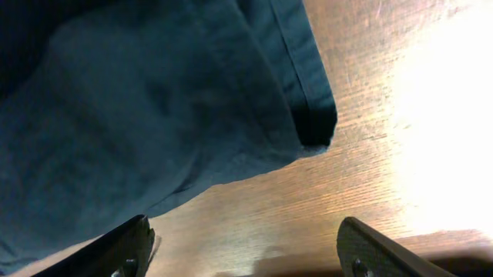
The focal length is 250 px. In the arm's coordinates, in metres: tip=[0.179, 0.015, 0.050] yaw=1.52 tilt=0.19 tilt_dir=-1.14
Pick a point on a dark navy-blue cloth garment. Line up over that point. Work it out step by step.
Dark navy-blue cloth garment: pixel (166, 101)
Spot straight below the gripper: (261, 148)
Error right in the image ≈ -0.054 m
Error up in the image ≈ 0.025 m
Image right, in the arm's axes = (cos(yaw), sin(yaw)) = (cos(1.52), sin(1.52)) = (0.051, 0.999)
Image up, in the arm's axes = (-sin(yaw), cos(yaw)) = (-0.999, 0.051)
Move = error right * image right + error up * image up = -0.054 * (0.051, 0.999) + 0.025 * (-0.999, 0.051) = (-0.028, -0.053) m
Target = tip + move = (0.179, 0.015) + (-0.028, -0.053) = (0.151, -0.038) m
Length of the move = sqrt((-0.028)^2 + (-0.053)^2) = 0.060 m
Lined up before the move (within 0.02 m)? 0.060 >= 0.02, so no
